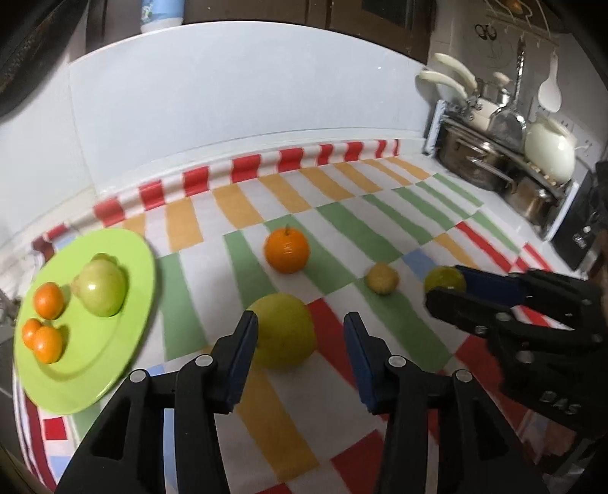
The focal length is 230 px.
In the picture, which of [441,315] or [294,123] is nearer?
[441,315]

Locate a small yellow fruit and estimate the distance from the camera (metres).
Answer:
(382,279), 0.184 metres

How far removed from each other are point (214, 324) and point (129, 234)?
5.89 inches

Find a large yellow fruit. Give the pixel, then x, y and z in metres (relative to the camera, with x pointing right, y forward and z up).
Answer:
[283,331], at (-0.009, 0.119, -0.038)

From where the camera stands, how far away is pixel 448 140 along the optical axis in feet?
1.416

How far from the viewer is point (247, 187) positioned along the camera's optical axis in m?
0.311

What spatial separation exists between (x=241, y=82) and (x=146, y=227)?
0.749ft

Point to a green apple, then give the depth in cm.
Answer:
(103, 293), 13.6 cm

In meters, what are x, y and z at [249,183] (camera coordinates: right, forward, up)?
(-0.075, 0.321, 0.109)

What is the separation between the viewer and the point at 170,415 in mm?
111

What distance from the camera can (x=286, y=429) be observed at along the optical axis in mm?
117

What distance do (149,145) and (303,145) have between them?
0.766 feet

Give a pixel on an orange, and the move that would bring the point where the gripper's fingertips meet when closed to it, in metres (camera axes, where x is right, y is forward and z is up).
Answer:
(287, 251), offset (-0.011, 0.061, 0.041)

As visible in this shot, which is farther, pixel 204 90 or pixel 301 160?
pixel 301 160

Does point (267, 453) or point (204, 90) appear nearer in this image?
point (267, 453)

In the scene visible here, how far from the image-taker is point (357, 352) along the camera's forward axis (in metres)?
0.087

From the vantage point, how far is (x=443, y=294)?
106mm

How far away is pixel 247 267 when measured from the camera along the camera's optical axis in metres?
0.210

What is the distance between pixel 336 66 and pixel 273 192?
24.3 centimetres

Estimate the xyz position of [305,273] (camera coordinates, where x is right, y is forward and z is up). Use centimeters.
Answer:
(0.4, 20.9, -1.3)

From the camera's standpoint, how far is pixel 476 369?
0.142 m
